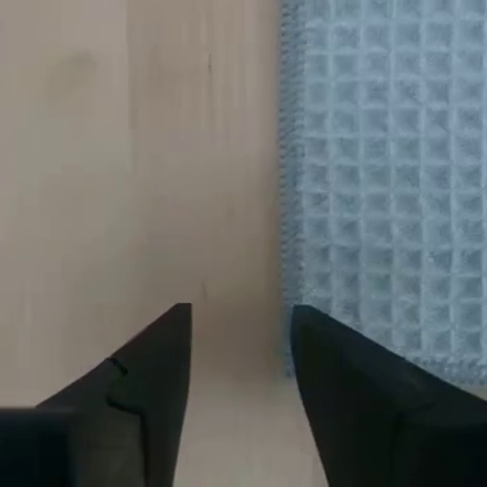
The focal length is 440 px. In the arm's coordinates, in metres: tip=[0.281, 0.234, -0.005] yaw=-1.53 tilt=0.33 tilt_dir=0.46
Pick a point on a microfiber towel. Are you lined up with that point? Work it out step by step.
Microfiber towel: at (463, 102)
Spot straight below the gripper: (252, 315)
Error right in the picture: about 0.051 m
Error up in the picture: about 0.054 m
Picture right, in the arm's axes = (cos(yaw), sin(yaw)) = (cos(-1.53), sin(-1.53)) = (0.041, -0.999)
Picture up, in the arm's axes = (-sin(yaw), cos(yaw)) = (0.999, 0.041)
Move = error right * picture right + error up * picture up = 0.051 * (0.041, -0.999) + 0.054 * (0.999, 0.041) = (0.056, -0.049) m
Target = tip + move = (0.281, 0.234) + (0.056, -0.049) = (0.337, 0.185) m
Length of the move = sqrt(0.056^2 + (-0.049)^2) = 0.074 m
Lined up (within 0.02 m)? 0.074 >= 0.02, so no
